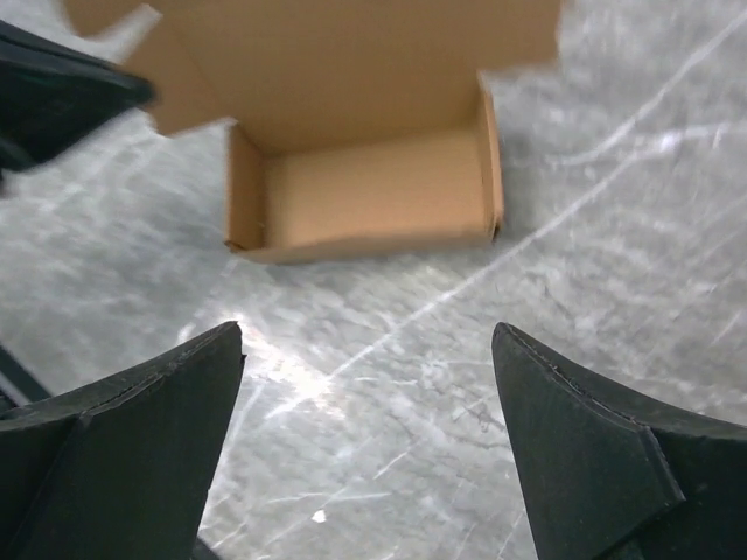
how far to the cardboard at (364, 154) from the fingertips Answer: 23.7 cm
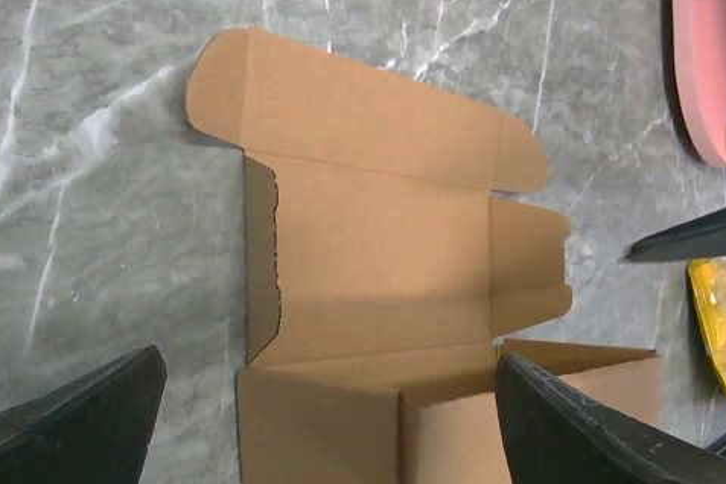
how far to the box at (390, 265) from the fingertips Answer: 16.4 cm
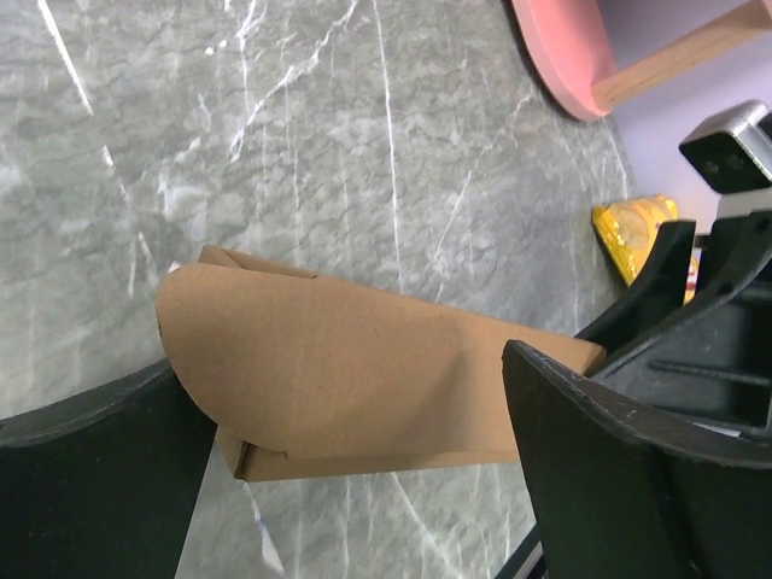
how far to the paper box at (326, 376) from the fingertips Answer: 2.1 cm
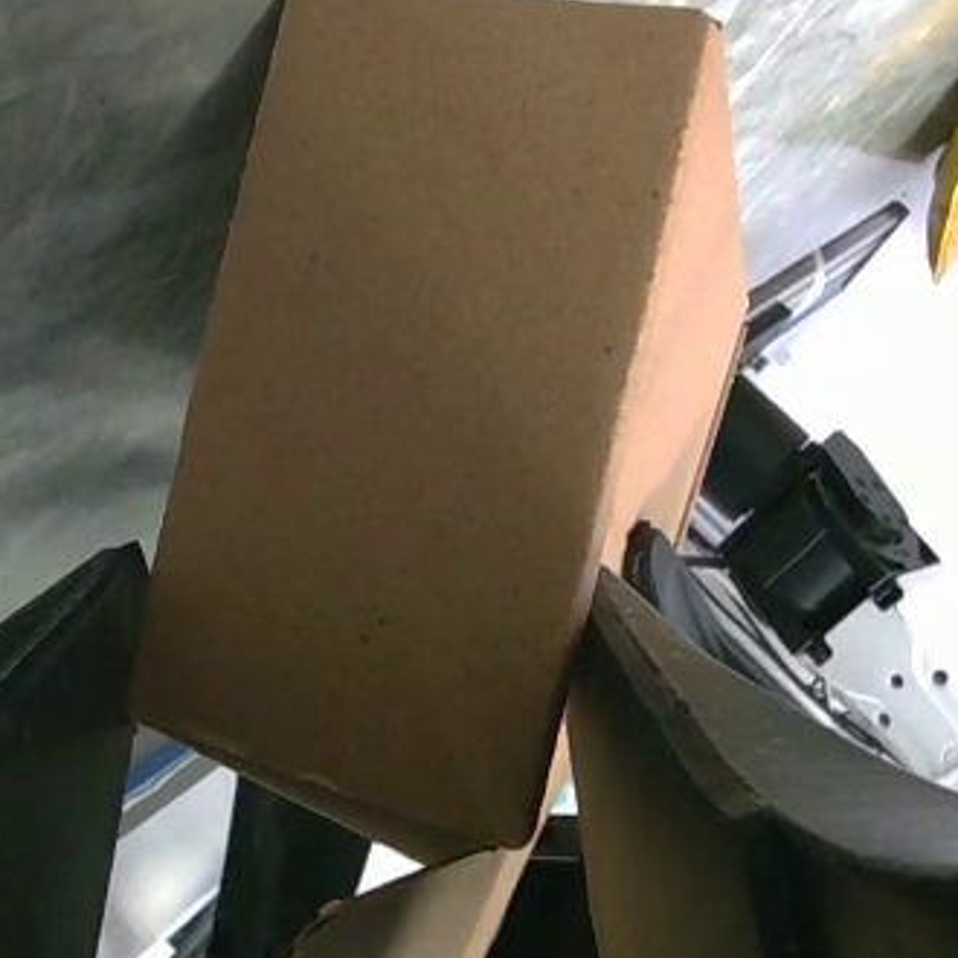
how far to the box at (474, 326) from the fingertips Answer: 4.0 cm
